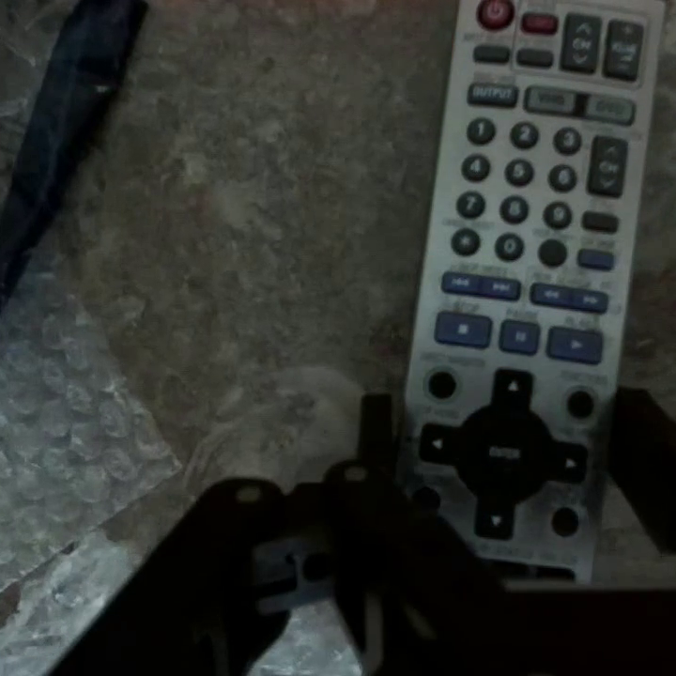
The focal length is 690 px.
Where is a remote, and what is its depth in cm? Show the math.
Position in the image: (532, 267)
Edge pixels: (422, 266), (629, 294)
Span in the image = √((629 - 422)² + (294 - 266)²) = 209 px
Real span ≈ 4.9 cm
Distance = focal length × real span / span in the image = 690 × 4.9 / 209 = 16.2 cm
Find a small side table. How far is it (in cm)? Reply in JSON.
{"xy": [264, 179], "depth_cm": 19.0}
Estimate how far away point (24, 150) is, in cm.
18.0
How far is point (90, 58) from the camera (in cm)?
18.7
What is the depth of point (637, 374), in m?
0.18
